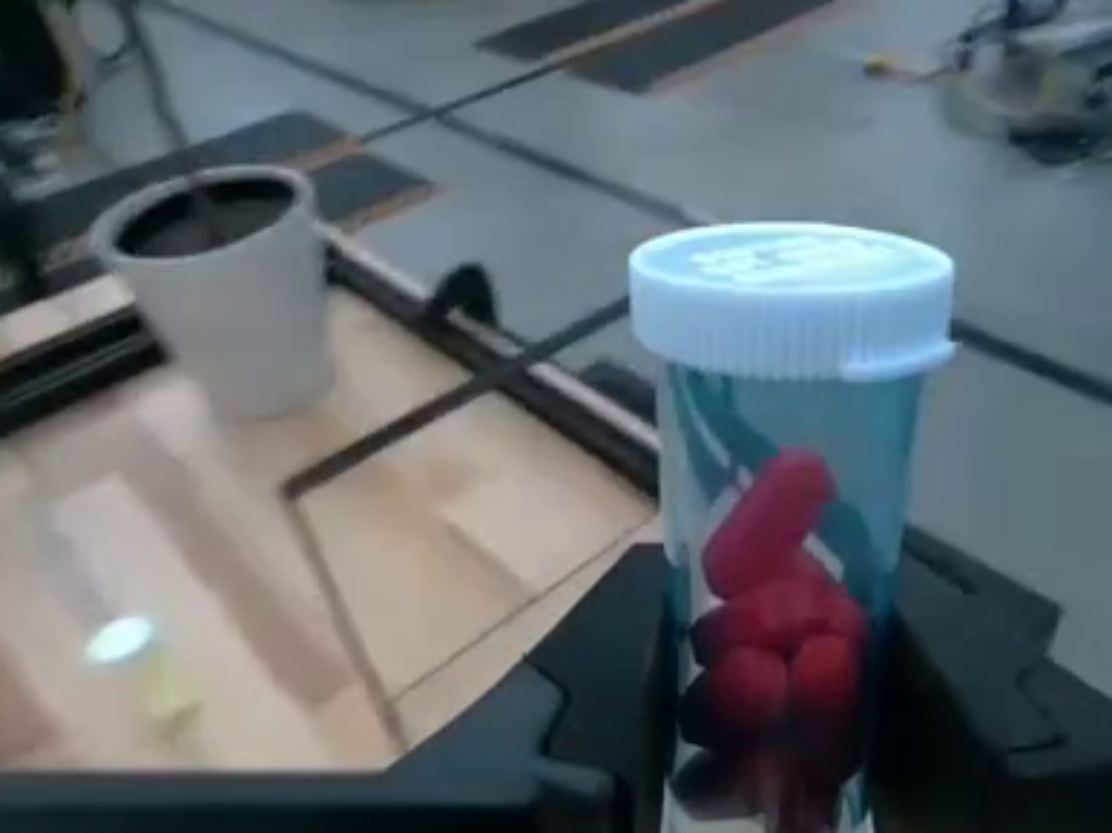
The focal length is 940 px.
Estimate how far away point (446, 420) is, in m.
0.642
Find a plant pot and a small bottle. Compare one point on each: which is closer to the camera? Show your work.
Plant pot: pixel (228, 297), depth ≈ 58.6 cm
Small bottle: pixel (791, 311), depth ≈ 7.1 cm
Depths: 7.1 < 58.6
Answer: small bottle
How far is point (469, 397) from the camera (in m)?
0.660
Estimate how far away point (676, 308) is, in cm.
7.6
